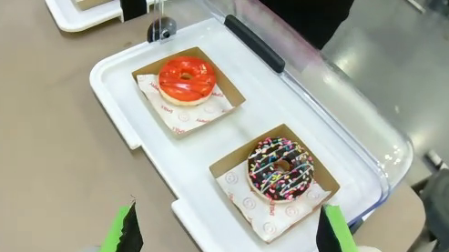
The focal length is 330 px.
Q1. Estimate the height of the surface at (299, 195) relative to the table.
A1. 3.2 cm

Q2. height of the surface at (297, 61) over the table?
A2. 18.9 cm

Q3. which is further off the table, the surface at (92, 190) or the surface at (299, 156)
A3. The surface at (299, 156)

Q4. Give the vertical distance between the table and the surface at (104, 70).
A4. 2.3 cm

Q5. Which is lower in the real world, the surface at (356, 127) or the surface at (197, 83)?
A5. The surface at (197, 83)

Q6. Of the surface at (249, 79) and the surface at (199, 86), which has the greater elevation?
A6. The surface at (199, 86)

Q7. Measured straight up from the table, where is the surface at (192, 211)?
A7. 2.3 cm

